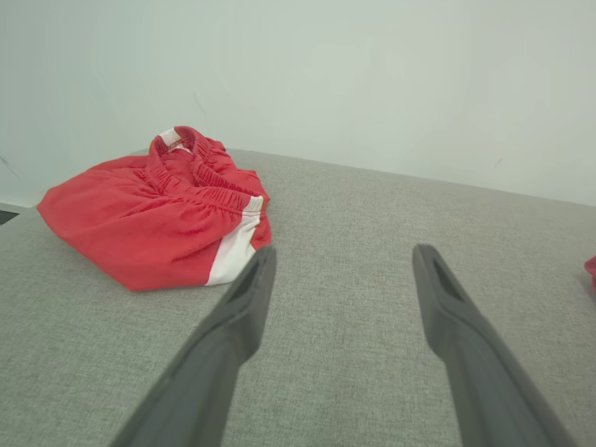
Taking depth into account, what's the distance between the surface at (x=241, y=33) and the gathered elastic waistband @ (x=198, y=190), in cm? 43.8 cm.
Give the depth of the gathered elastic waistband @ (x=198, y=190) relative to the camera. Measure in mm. 280 mm.
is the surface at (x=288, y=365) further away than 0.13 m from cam Yes.
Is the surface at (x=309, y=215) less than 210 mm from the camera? No.
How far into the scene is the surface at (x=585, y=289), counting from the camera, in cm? 25.7 cm.
